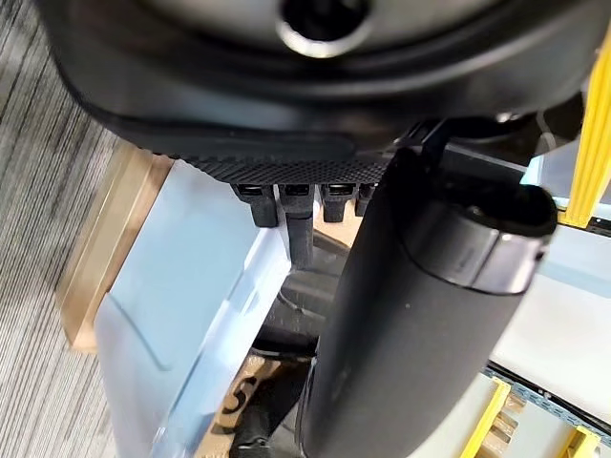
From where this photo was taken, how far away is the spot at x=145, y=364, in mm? Roughly 276 mm.
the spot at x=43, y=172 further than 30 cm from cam yes
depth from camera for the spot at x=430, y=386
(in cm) 6.2 cm, roughly.
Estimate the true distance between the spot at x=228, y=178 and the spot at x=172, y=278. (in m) My estimate is 0.249 m.
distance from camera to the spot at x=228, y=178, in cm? Estimated at 9.5 cm.
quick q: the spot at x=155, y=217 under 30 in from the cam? yes
